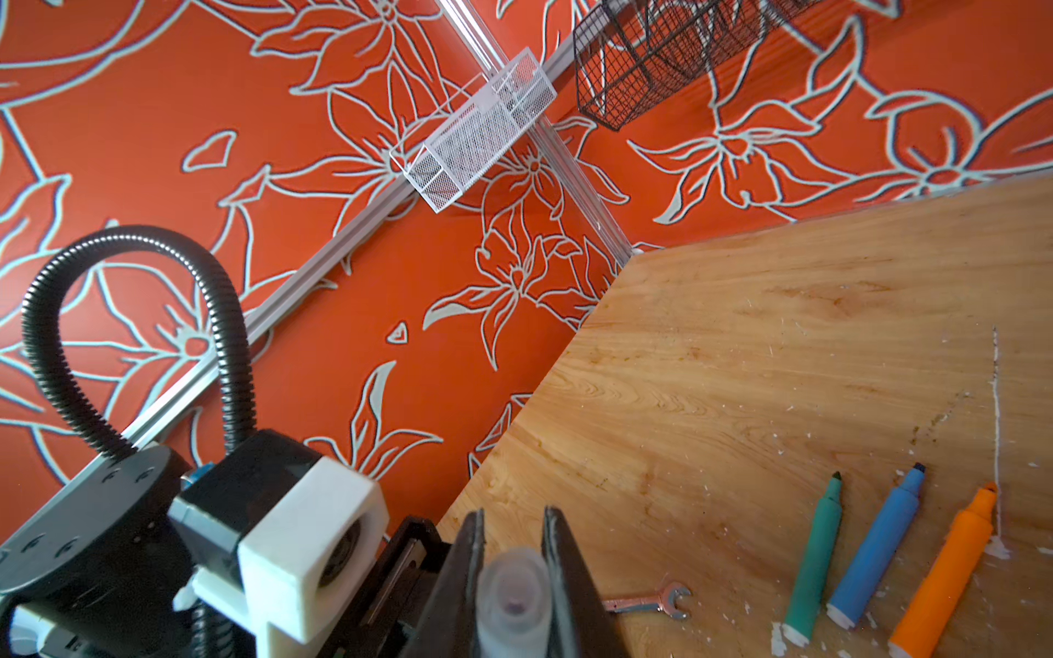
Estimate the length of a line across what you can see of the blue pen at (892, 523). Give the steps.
Real size ≈ 12.2 cm
Opposite edges: (837, 623), (925, 467)
Size in pixels = √((925 - 837)² + (623 - 467)²) = 179 px
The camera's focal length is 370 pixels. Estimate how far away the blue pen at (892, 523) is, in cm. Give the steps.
Distance = focal length × real size / size in pixels = 370 × 12.2 / 179 = 25.2 cm
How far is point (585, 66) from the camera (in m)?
0.616
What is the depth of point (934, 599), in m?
0.221
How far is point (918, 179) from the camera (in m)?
0.447
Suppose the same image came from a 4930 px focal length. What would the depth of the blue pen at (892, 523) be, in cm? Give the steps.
Distance = focal length × real size / size in pixels = 4930 × 12.2 / 179 = 336.0 cm
